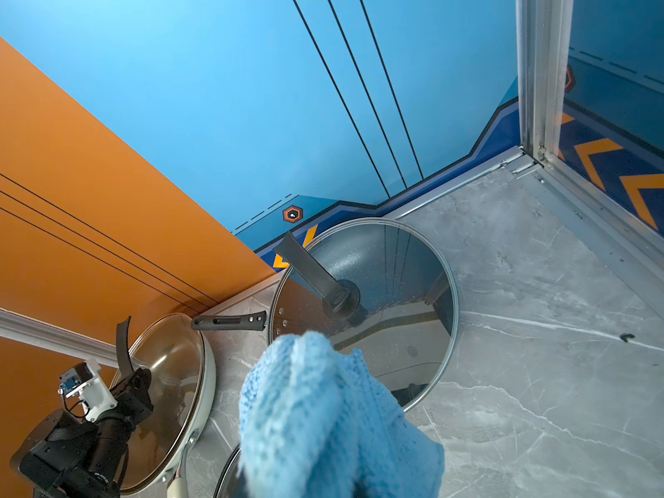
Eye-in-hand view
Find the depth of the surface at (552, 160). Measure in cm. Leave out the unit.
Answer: 56.2
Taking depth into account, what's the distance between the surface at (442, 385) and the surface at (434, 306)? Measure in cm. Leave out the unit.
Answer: 10.4
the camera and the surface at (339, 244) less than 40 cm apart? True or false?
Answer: false
